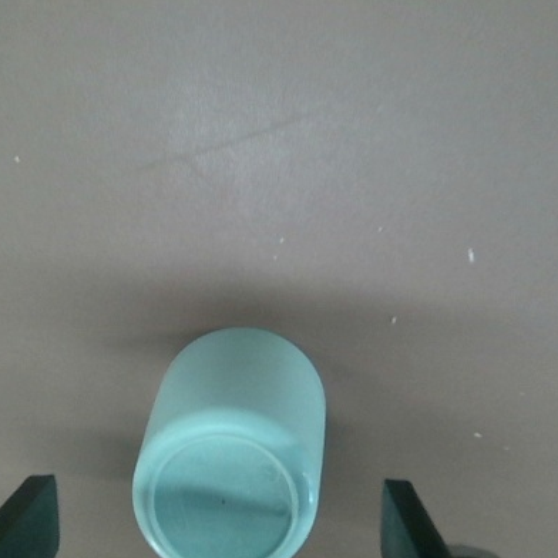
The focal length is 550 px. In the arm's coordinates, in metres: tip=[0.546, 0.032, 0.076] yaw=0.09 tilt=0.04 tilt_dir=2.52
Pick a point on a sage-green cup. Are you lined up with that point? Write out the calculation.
Sage-green cup: pixel (229, 469)
Going straight down, the gripper lands at: (225, 493)
Offset right in the picture ≈ 0.002 m
Offset up in the picture ≈ 0.008 m
Picture right, in the arm's axes = (cos(yaw), sin(yaw)) = (cos(0.09), sin(0.09)) = (0.996, 0.090)
Picture up, in the arm's axes = (-sin(yaw), cos(yaw)) = (-0.090, 0.996)
Move = offset right × picture right + offset up × picture up = 0.002 × (0.996, 0.090) + 0.008 × (-0.090, 0.996) = (0.001, 0.008) m
Goal = tip + move = (0.546, 0.032) + (0.001, 0.008) = (0.547, 0.040) m
Length of the move = √(0.001² + 0.008²) = 0.008 m
Lined up (within 0.02 m)? 0.008 < 0.02, so yes
